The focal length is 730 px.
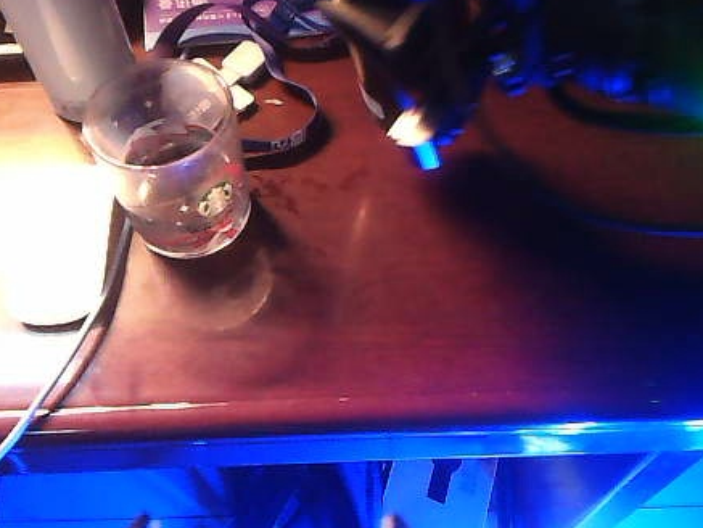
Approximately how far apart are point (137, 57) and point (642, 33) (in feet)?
1.234

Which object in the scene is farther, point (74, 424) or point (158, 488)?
point (158, 488)

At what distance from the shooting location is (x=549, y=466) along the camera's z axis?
35.87 inches

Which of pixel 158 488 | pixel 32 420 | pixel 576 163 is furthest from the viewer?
pixel 158 488

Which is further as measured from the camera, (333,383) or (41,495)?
(41,495)

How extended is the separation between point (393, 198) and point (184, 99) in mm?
145

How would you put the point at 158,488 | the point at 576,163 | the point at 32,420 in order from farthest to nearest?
the point at 158,488
the point at 576,163
the point at 32,420

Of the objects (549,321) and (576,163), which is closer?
(549,321)

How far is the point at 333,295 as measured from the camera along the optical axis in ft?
1.402

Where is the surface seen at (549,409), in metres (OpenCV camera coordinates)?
(0.104, 0.076, 0.390)

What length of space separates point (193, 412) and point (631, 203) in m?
0.291

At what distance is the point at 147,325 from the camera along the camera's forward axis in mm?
420

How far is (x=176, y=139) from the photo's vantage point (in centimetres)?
39.5

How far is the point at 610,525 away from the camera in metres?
0.855

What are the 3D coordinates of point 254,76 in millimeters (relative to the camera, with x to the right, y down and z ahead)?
(-69, -133, 513)

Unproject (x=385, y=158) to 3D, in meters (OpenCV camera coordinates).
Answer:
(0.022, -0.070, 0.479)

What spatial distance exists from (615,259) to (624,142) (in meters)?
0.094

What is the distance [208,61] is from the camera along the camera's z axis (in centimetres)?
52.3

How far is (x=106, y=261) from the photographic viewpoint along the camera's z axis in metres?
0.438

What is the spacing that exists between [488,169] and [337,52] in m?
0.149

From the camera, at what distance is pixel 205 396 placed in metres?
0.398

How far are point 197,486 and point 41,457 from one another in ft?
2.895

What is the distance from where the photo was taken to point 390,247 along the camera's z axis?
443 millimetres
